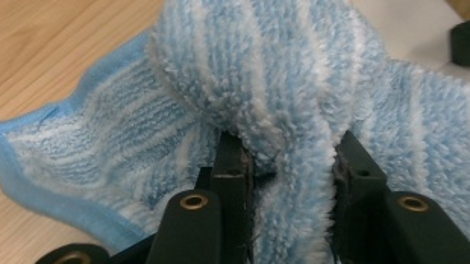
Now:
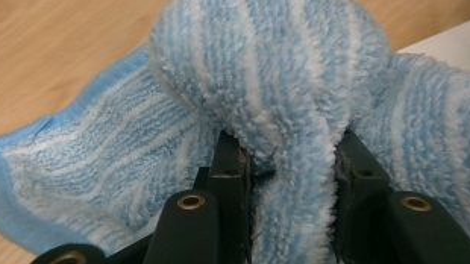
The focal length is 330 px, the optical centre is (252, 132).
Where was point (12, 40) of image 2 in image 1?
out of view
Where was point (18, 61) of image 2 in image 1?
out of view
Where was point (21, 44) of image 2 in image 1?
out of view
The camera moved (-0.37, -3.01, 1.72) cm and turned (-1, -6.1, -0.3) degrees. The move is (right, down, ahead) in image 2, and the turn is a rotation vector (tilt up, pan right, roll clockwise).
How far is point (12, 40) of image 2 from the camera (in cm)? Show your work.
Match in image 1: out of view, so can't triangulate
Depth ≈ 15.6 cm
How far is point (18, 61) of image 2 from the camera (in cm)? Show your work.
Match in image 1: out of view, so can't triangulate
Depth ≈ 15.2 cm
